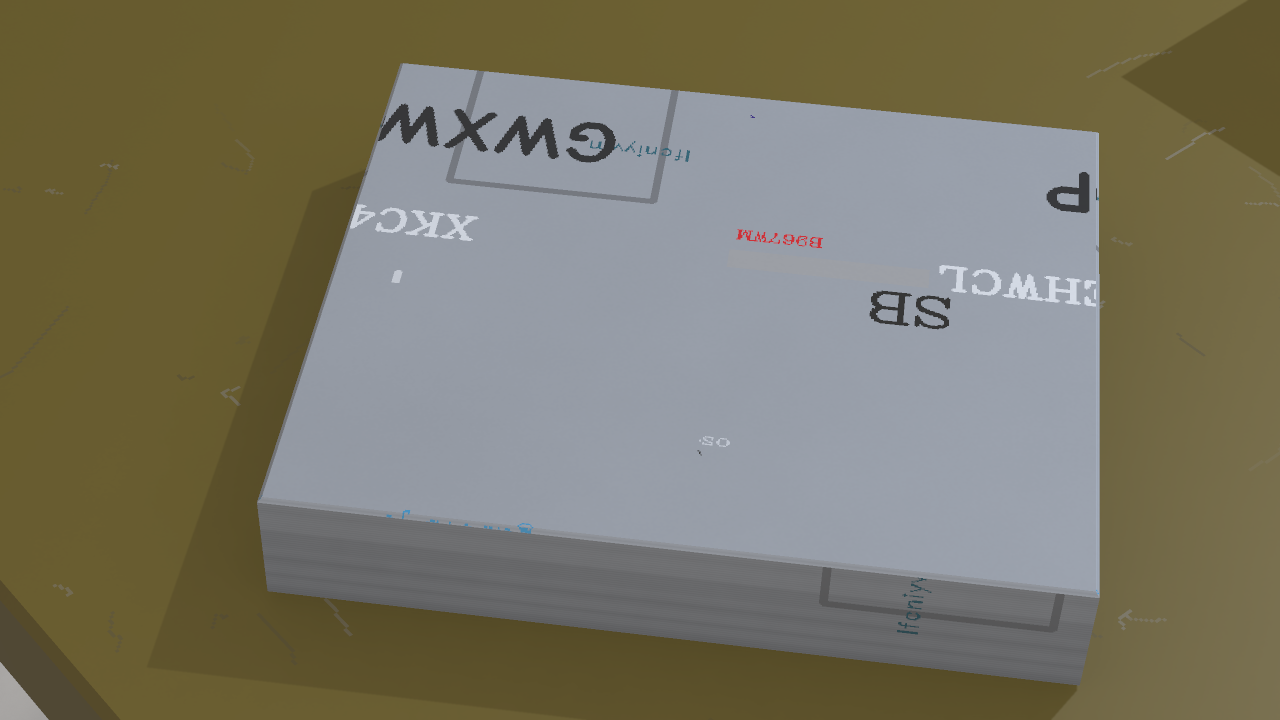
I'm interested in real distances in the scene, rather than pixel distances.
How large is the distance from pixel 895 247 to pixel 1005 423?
0.054 metres

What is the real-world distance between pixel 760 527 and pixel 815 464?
2.0cm

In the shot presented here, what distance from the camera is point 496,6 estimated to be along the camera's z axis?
2.051 feet

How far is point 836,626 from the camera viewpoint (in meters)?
0.471

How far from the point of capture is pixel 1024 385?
0.495 meters

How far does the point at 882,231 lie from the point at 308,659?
0.490ft

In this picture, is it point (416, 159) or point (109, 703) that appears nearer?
point (109, 703)

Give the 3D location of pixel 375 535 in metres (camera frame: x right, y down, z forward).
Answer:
(-0.049, 0.033, 0.471)

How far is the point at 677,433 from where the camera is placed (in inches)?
19.01

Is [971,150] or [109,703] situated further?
[971,150]

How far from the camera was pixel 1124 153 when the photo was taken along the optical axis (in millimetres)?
590

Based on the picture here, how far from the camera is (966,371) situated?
1.631 feet

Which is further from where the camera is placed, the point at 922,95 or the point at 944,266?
the point at 922,95

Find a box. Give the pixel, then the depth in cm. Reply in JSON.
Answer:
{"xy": [708, 376], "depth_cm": 49.4}

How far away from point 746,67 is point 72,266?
16.8 centimetres

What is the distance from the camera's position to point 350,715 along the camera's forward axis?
1.529ft

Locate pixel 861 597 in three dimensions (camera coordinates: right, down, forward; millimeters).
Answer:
(41, 44, 465)

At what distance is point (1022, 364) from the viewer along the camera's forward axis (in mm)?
499
